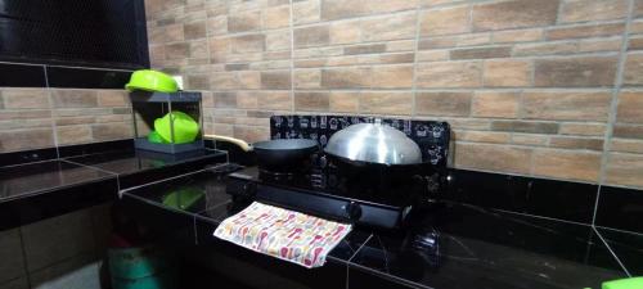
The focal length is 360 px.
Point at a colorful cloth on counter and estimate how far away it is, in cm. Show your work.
Position in the image: (283, 234)
Edges: (219, 225), (338, 242)
Size in the image = sqrt((338 - 219)^2 + (242 - 225)^2) = 120 px
Physical size: about 36.4 cm
Depth = focal length * physical size / size in the image = 360 * 36.4 / 120 = 109.2 cm
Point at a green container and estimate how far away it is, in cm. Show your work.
Position in the image: (135, 262)
Edges: (109, 262), (167, 261)
Size in the image = sqrt((167 - 109)^2 + (262 - 261)^2) = 58 px
Physical size: about 26.9 cm
Depth = focal length * physical size / size in the image = 360 * 26.9 / 58 = 167.0 cm
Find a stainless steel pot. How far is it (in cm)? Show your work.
Position in the image: (374, 145)
Edges: (328, 140), (421, 152)
Size in the image = sqrt((421 - 328)^2 + (152 - 140)^2) = 94 px
Physical size: about 31.7 cm
Depth = focal length * physical size / size in the image = 360 * 31.7 / 94 = 121.4 cm
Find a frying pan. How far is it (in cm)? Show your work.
Position in the image: (275, 150)
Edges: (205, 136), (316, 150)
Size in the image = sqrt((316 - 205)^2 + (150 - 136)^2) = 112 px
Physical size: about 42.1 cm
Depth = focal length * physical size / size in the image = 360 * 42.1 / 112 = 135.3 cm
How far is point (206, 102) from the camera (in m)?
2.009
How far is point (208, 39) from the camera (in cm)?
190.1
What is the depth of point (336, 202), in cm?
114.5
